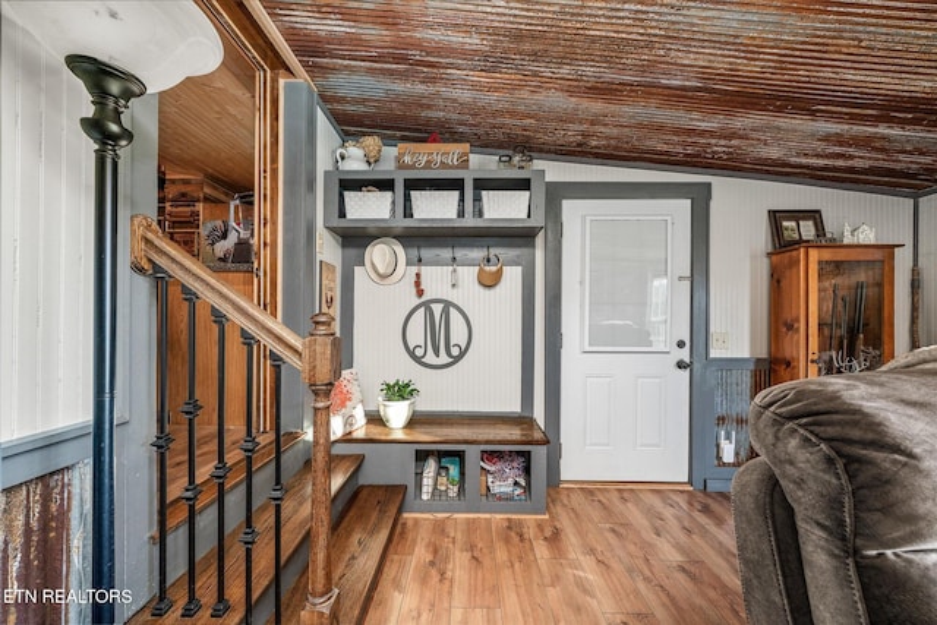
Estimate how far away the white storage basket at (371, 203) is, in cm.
272.5
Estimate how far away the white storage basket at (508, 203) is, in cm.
271.5
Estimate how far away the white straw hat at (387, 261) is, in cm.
304.5
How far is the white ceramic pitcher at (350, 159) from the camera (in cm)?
281.4
